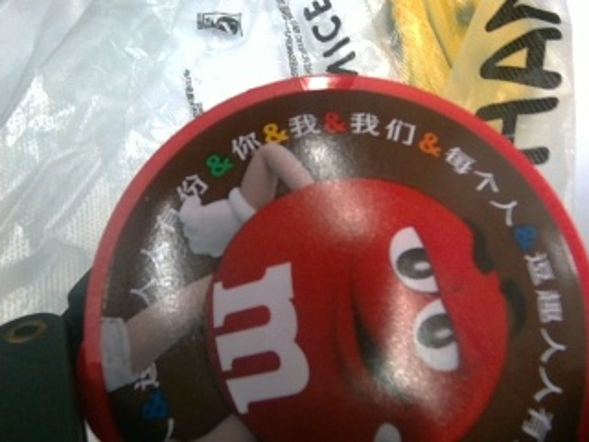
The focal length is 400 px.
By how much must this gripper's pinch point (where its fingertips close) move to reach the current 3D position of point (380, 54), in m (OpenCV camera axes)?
(0.037, -0.083, 0.073)

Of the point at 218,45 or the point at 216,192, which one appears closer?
the point at 216,192

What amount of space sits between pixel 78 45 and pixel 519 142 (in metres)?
0.154

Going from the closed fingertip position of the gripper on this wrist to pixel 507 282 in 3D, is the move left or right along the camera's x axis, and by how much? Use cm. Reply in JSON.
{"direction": "right", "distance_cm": 2.1}

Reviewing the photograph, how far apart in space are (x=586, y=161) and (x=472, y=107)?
7.3cm

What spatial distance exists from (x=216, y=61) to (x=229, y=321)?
0.162m

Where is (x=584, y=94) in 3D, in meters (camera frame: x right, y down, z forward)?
(0.135, -0.059, 0.194)

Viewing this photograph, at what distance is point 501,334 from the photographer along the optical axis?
0.044 metres

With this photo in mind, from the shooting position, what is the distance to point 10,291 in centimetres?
10.9

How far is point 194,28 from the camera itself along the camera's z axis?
0.180 meters

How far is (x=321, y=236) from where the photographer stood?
45 millimetres

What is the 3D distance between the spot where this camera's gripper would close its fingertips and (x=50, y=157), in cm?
8.5

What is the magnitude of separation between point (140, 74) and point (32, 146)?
0.066 meters

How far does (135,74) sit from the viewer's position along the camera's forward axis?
16.9cm

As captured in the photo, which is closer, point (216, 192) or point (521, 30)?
point (216, 192)

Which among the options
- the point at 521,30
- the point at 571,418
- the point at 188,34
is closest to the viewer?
the point at 571,418

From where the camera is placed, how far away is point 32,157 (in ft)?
0.394

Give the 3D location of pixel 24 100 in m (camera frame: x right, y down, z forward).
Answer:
(-0.085, -0.038, 0.120)

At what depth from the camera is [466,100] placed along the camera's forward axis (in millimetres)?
159

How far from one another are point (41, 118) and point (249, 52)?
9.6cm

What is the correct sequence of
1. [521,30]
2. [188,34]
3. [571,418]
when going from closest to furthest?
[571,418], [521,30], [188,34]

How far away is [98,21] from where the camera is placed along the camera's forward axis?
0.142 meters

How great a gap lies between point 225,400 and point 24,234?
105 mm

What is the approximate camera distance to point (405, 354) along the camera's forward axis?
0.043 metres

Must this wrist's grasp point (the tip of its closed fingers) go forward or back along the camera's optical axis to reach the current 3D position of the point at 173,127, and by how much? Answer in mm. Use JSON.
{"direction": "forward", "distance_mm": 57}

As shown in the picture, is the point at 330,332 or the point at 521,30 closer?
the point at 330,332

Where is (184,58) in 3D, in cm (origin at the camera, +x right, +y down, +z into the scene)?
(-4.9, -7.3, 17.7)
